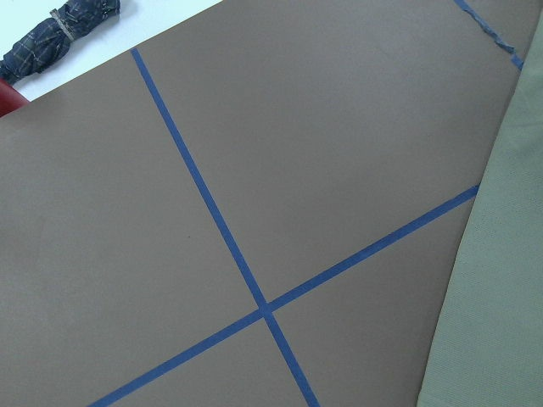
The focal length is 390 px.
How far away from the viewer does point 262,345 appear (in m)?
0.401

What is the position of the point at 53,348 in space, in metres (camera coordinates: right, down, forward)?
(-0.237, 0.154, 0.426)

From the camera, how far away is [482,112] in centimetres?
45.2

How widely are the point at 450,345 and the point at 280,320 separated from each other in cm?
16.6

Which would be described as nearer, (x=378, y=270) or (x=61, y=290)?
(x=378, y=270)

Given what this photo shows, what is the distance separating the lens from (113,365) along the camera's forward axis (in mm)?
412

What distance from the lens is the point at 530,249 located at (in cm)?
39.6

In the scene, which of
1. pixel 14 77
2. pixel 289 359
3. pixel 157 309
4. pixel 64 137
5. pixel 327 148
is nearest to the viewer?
pixel 289 359

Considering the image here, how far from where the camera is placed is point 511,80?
0.461 m

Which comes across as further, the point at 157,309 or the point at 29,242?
the point at 29,242

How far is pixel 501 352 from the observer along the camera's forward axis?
37.0 centimetres

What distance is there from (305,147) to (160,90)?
208mm

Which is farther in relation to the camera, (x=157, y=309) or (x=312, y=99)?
(x=312, y=99)

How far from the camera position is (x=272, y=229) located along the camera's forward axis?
0.438m

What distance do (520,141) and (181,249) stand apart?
394mm

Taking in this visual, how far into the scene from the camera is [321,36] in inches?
20.18

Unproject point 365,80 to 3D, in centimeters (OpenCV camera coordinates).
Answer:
(11.4, -15.3, 48.4)

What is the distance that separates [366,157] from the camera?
0.452 m

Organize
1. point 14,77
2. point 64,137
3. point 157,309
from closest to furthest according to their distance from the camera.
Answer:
point 157,309 → point 64,137 → point 14,77

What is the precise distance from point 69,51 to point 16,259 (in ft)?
1.315

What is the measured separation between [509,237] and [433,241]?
75mm

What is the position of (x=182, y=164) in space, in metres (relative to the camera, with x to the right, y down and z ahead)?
(-0.108, -0.050, 0.478)

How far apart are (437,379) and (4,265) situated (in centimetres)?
48.8
